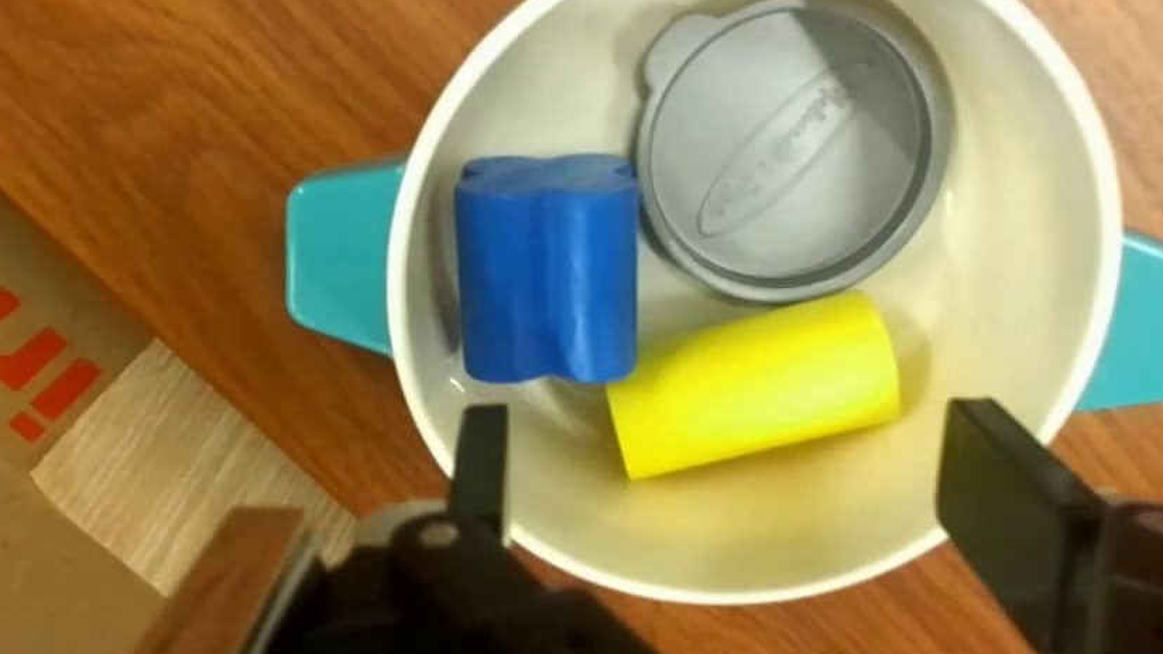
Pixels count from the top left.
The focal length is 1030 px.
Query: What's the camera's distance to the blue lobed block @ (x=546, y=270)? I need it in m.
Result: 0.202 metres
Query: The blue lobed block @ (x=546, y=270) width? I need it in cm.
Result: 3.6 centimetres
